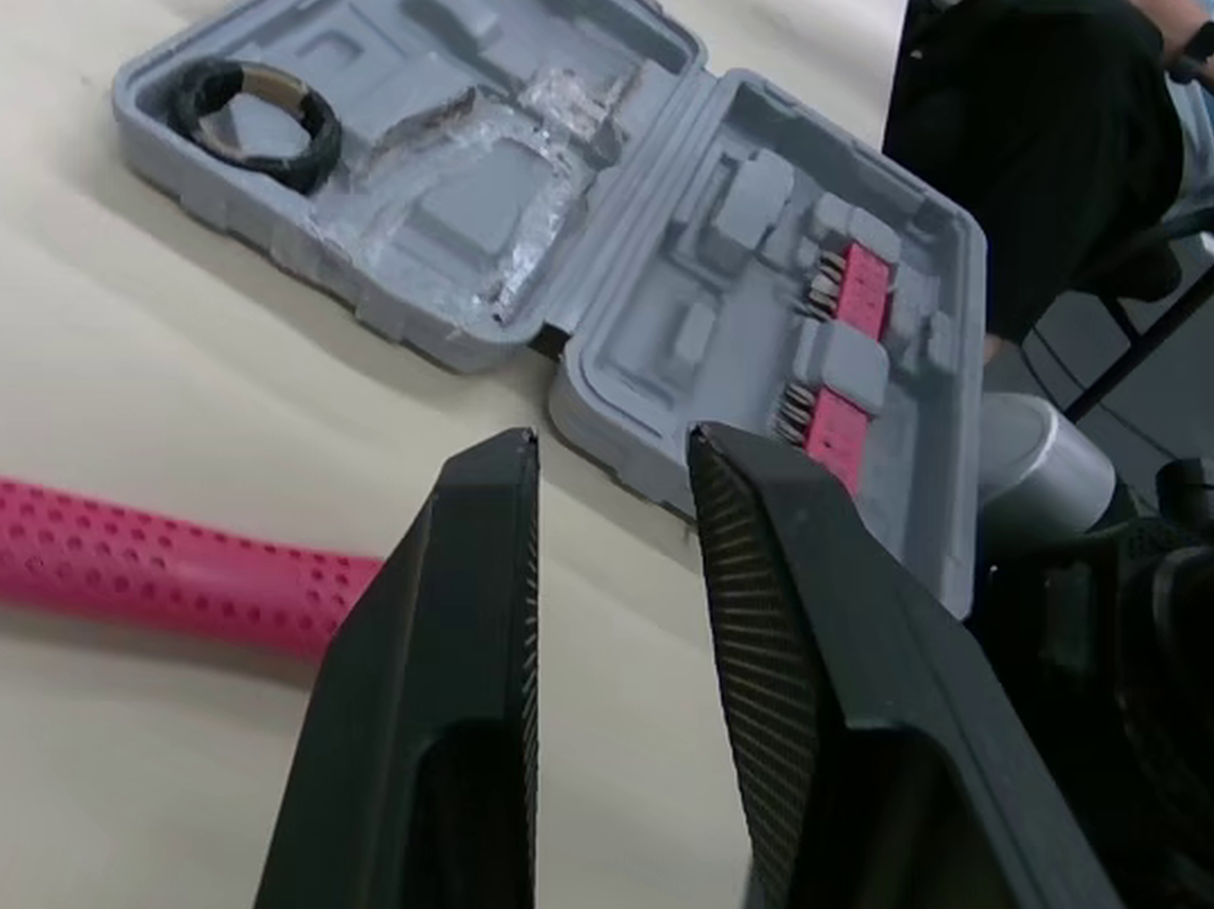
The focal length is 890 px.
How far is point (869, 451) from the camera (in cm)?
25.9
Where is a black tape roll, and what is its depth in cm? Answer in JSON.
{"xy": [211, 82], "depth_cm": 23.0}
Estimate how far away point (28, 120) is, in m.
0.22
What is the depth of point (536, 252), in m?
0.26
